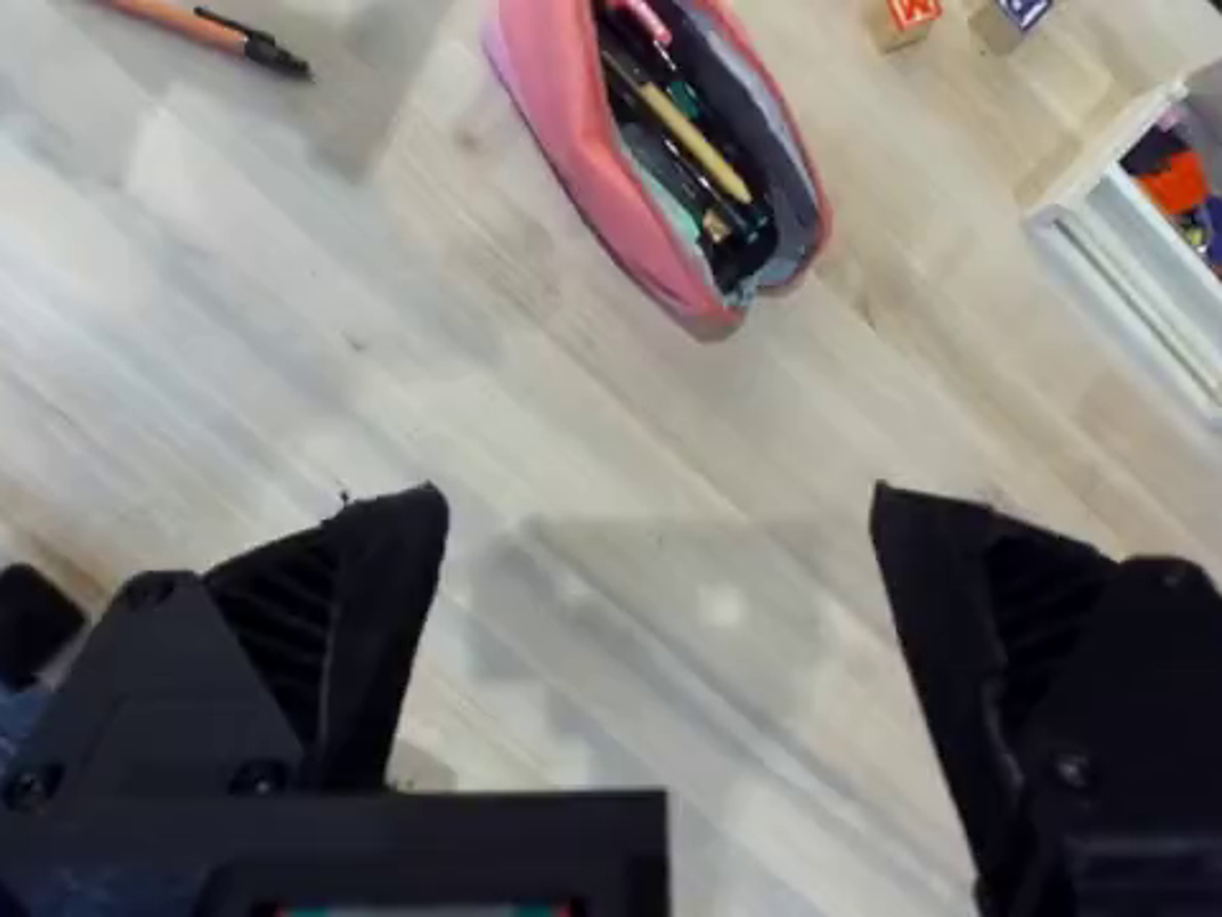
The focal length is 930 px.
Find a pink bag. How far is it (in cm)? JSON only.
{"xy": [711, 240], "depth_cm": 52.0}
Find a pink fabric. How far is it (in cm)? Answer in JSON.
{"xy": [566, 110], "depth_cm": 48.2}
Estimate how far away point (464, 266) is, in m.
0.525
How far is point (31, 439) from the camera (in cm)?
48.8
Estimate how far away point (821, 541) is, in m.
0.555
